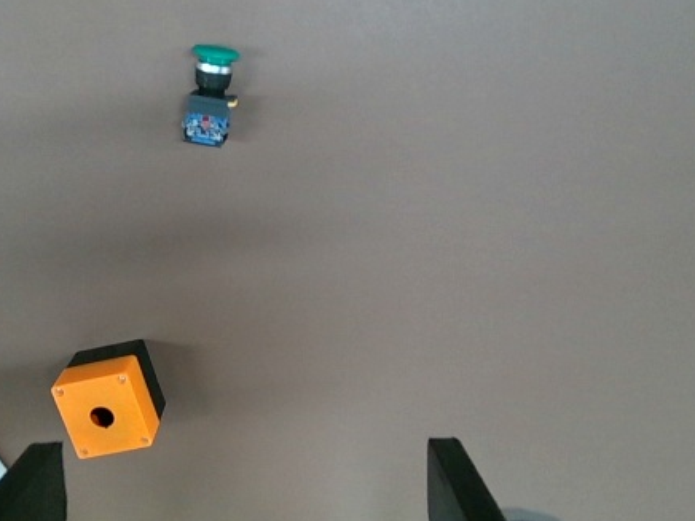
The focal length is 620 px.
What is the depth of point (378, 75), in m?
0.52
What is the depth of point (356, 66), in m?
0.51
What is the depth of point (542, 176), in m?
0.54
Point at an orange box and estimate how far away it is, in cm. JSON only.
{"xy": [106, 399], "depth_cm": 54.7}
